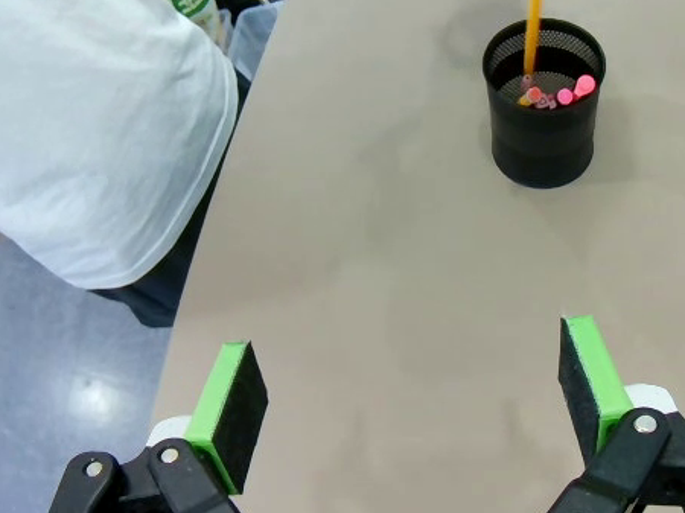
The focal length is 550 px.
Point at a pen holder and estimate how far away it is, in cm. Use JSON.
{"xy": [542, 146], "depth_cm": 37.0}
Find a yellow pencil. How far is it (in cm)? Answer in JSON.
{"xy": [532, 34], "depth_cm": 35.7}
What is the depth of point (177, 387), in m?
0.40
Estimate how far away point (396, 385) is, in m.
0.37
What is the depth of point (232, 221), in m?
0.46
